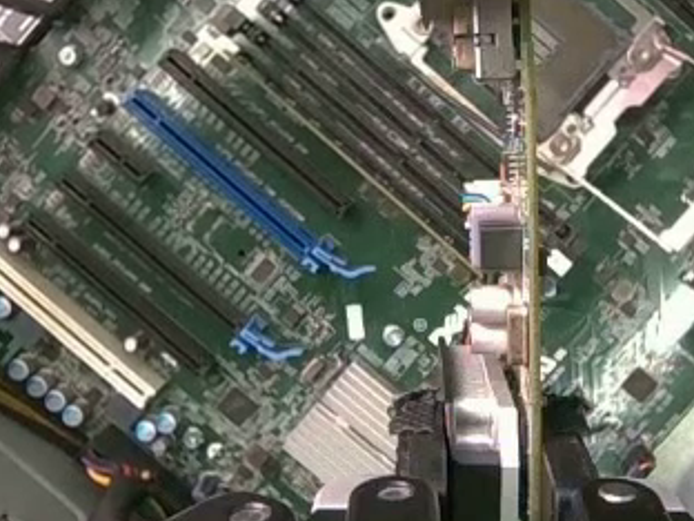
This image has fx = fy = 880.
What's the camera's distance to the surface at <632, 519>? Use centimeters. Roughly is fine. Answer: 11 centimeters
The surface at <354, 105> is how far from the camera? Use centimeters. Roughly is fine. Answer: 33 centimeters
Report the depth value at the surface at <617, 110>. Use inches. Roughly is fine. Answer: 12 inches
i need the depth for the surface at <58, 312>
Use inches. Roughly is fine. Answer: 14 inches
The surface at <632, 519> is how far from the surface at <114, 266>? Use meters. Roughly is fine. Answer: 0.27 meters
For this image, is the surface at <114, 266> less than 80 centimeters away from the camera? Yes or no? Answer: Yes
